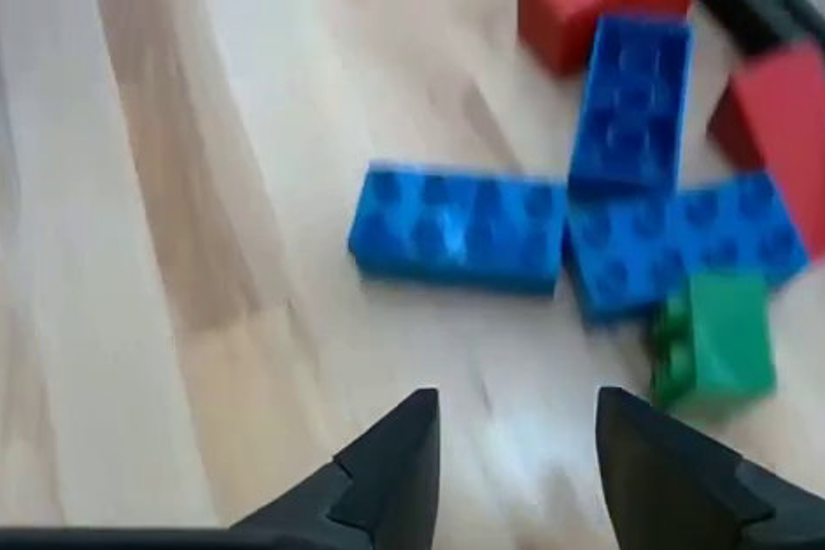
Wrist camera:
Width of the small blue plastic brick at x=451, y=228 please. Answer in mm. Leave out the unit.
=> 34
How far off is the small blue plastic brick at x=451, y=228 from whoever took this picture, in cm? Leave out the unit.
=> 16.9
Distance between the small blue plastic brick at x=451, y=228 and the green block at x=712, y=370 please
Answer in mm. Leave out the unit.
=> 82
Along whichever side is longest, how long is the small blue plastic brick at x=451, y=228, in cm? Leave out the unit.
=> 6.2
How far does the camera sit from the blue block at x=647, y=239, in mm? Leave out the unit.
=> 161
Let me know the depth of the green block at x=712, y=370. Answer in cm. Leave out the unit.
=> 13.7
